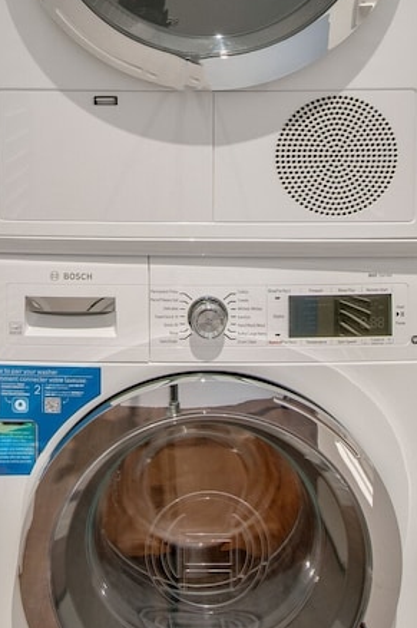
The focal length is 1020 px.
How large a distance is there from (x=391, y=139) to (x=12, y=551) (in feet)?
2.49

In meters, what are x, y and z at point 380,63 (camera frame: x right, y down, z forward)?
(0.23, -0.33, 1.34)

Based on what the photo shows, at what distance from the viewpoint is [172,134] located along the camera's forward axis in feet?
4.41

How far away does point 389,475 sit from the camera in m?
1.44

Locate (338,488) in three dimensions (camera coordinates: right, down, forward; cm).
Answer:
(17, 22, 140)

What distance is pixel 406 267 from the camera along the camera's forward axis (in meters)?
1.41

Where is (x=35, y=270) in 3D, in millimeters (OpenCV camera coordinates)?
(-236, -59, 1374)

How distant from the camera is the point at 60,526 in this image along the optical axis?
138 cm

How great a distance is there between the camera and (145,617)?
147 cm

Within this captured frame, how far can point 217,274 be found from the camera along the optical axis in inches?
54.5

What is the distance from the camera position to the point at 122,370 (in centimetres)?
138

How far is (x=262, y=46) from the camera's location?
1.30 meters

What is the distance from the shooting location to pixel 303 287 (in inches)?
54.9

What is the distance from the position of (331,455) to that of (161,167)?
44 cm

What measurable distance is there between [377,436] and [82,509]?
0.41m

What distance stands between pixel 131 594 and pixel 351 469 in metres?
0.36

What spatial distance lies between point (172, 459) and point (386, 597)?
1.07ft

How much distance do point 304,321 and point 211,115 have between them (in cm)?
30
